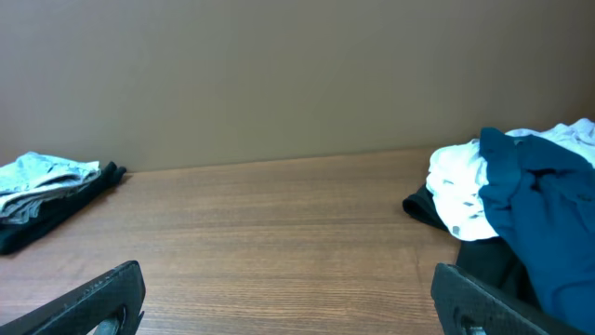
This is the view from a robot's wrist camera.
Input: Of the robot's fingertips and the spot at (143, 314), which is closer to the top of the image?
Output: The robot's fingertips.
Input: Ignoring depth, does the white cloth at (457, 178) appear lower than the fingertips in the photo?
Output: No.
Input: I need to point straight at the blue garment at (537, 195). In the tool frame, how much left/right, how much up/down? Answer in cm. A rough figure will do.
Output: 28 cm to the right, 10 cm down.
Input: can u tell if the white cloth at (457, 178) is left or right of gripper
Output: Right.
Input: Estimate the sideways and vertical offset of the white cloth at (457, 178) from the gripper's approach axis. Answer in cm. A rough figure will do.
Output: 24 cm to the right, 13 cm down.
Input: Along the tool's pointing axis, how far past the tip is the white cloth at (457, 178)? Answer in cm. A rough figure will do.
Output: Approx. 33 cm.
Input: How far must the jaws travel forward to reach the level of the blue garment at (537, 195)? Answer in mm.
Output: Approx. 229 mm.
